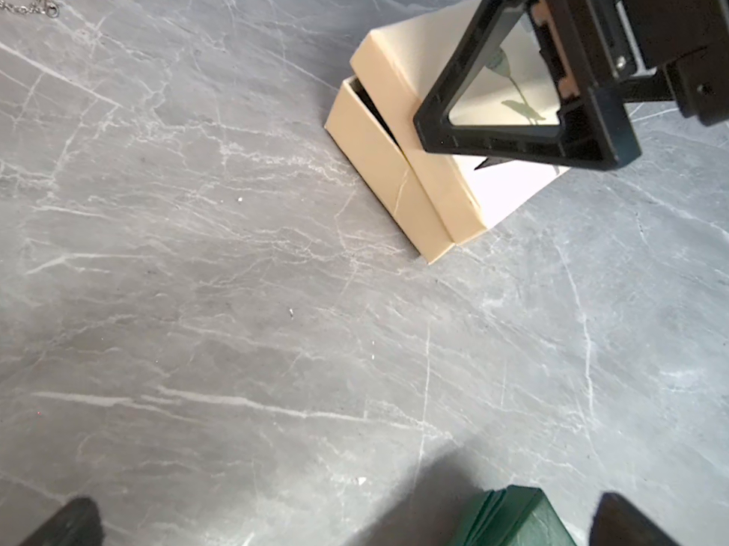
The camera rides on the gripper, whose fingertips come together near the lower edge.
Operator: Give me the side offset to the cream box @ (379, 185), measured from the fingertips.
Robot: right 0.014 m
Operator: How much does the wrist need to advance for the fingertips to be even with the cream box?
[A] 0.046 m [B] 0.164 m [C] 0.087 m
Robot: B
